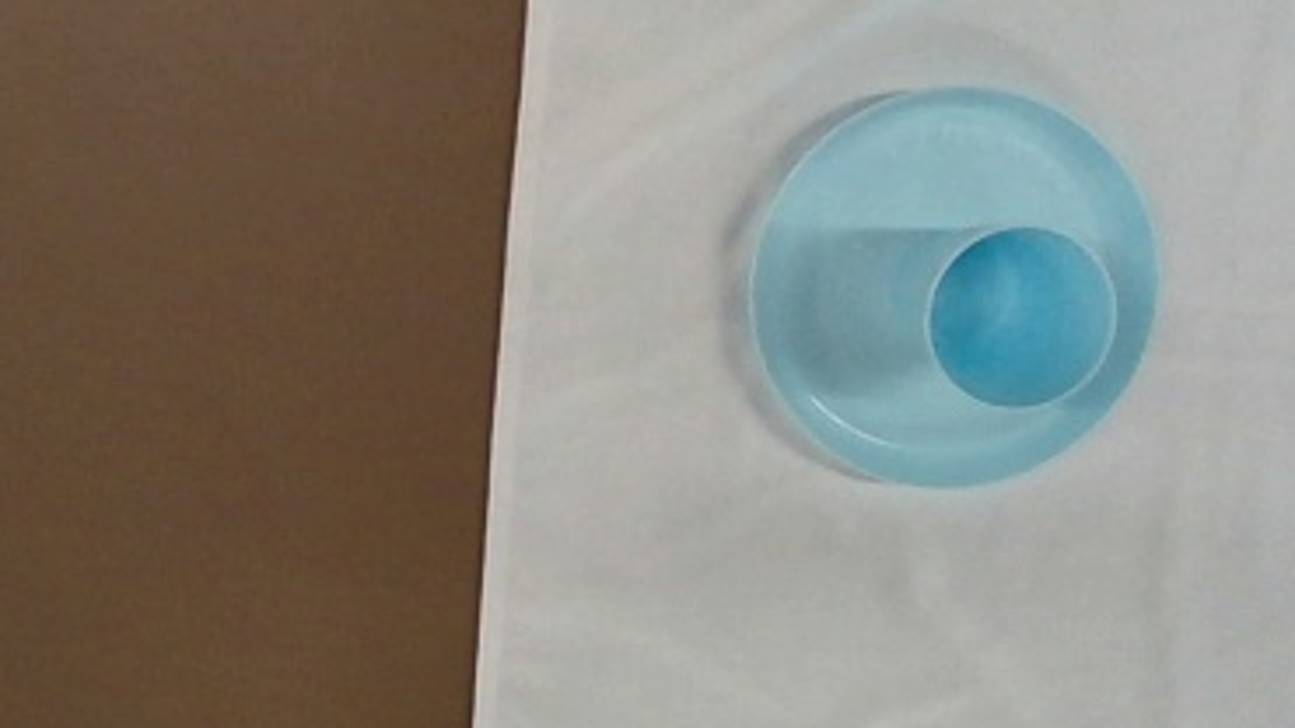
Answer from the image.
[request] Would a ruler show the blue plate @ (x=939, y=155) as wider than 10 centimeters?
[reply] Yes.
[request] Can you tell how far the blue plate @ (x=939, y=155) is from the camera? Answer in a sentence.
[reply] The z-distance from the camera to the blue plate @ (x=939, y=155) is 62.1 centimeters.
